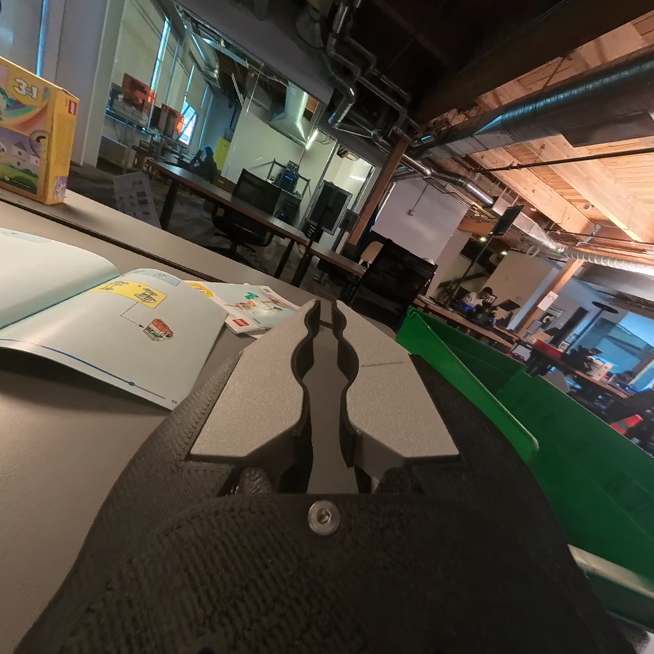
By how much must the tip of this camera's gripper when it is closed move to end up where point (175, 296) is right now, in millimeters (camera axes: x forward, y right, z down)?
(126, -154, -18)

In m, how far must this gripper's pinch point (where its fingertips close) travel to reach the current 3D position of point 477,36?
4.735

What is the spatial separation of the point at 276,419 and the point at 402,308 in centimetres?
219.6

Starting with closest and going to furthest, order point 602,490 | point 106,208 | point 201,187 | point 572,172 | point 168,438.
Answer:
point 168,438
point 602,490
point 106,208
point 201,187
point 572,172

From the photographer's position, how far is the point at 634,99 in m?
1.923

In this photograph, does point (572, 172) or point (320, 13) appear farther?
point (572, 172)

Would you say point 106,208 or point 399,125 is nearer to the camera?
point 106,208

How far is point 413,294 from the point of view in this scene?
83.01 inches

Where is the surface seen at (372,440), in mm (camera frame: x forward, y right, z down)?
(68, 11, 28)

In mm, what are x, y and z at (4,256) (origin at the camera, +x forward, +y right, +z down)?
(218, -256, -56)

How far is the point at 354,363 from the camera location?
0.095m

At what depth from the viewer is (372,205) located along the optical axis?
4.863 metres

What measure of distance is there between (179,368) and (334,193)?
200.6 cm

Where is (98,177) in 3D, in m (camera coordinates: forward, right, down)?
(3.776, -3.143, -2.051)

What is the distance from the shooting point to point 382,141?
4.708 m

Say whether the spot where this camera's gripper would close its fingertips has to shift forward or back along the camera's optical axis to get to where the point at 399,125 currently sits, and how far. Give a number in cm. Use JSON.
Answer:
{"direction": "forward", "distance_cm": 406.8}

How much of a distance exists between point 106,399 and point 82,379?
0.86 inches

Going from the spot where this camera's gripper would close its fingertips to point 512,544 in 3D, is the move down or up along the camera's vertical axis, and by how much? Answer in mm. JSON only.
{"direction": "down", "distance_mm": 52}

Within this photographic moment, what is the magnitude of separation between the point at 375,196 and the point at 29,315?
5.241 m

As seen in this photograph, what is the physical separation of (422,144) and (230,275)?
495.7 cm

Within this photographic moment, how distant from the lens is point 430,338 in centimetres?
30.0

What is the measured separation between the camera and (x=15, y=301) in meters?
0.188

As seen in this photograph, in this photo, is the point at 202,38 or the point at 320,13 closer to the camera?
the point at 320,13

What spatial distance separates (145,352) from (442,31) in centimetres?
463.1

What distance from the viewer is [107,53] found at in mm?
3643

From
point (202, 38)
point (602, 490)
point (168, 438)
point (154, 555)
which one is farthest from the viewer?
point (202, 38)

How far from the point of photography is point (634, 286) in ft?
16.380
